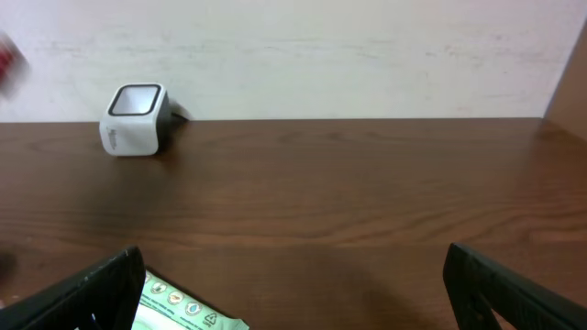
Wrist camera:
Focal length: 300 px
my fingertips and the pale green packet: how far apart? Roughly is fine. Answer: 8 in
